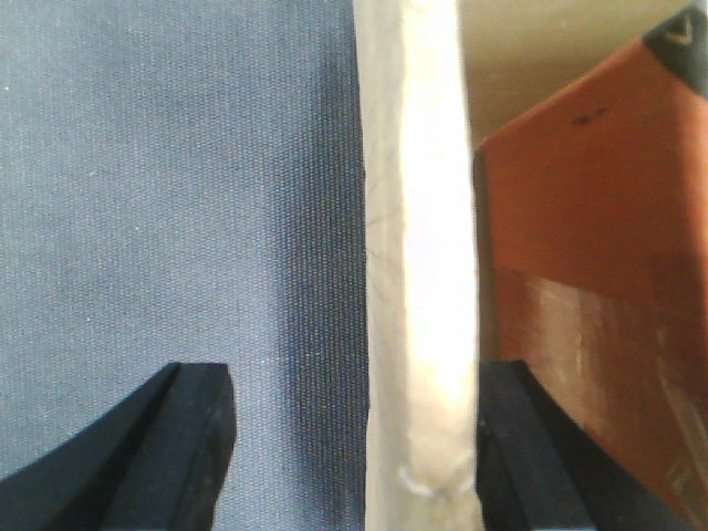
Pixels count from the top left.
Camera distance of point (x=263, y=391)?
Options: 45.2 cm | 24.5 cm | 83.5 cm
24.5 cm

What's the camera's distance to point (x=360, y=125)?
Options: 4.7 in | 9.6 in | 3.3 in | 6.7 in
9.6 in

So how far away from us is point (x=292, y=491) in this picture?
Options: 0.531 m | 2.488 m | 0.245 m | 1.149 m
0.245 m

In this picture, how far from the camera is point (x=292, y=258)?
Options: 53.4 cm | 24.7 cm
24.7 cm

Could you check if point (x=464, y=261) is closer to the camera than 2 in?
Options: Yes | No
No

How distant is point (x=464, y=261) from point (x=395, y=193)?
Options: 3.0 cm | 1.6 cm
1.6 cm

